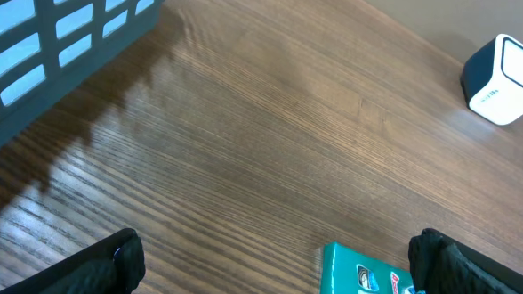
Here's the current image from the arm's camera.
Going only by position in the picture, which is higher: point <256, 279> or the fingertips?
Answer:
The fingertips.
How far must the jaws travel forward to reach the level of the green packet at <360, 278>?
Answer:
7.1 cm.
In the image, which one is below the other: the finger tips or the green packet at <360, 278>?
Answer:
The green packet at <360, 278>.
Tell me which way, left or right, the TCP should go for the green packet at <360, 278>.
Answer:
Right.
